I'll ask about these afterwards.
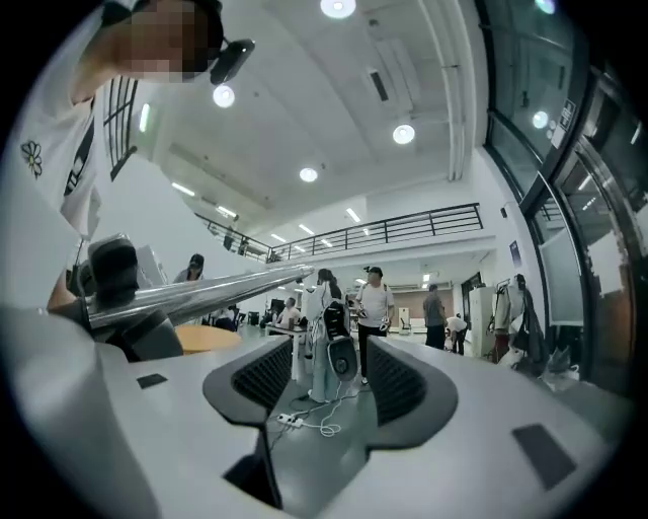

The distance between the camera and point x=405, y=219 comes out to 4.13 m.
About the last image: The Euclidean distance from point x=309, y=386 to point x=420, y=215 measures 4.76 m.
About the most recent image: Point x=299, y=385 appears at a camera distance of 1.87 m.
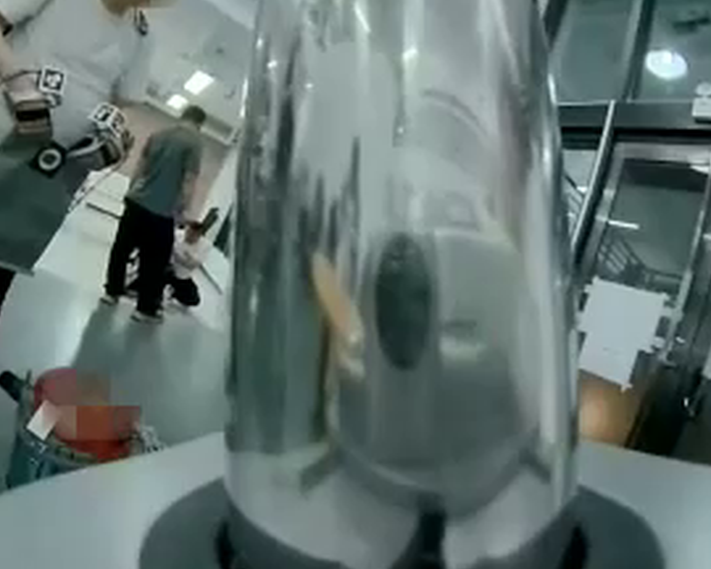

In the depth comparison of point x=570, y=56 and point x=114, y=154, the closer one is point x=114, y=154.
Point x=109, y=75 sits 1.07 m from the camera.
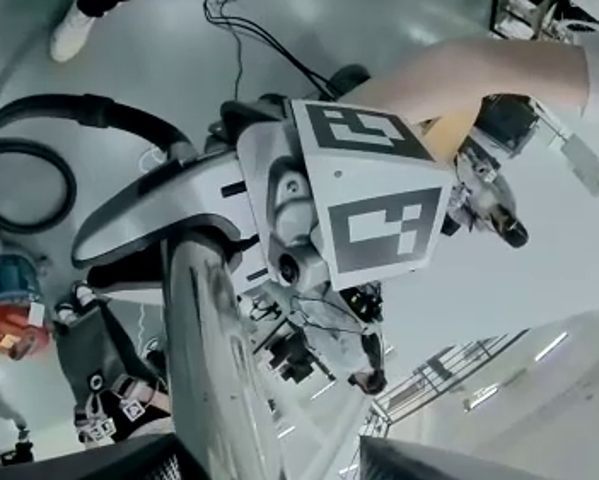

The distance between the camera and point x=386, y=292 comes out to 4.20 m.
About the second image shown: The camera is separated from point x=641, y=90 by 2.34 m.
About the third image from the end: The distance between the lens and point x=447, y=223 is 3.47 m.
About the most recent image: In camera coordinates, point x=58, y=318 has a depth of 1.06 m.
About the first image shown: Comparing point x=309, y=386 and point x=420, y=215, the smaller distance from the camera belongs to point x=309, y=386.
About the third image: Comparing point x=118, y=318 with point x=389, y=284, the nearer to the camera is point x=118, y=318.
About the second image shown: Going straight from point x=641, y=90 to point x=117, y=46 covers 3.30 m.
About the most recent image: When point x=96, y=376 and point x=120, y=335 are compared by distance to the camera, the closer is point x=96, y=376.
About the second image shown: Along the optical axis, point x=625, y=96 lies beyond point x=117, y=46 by 1.30 m.
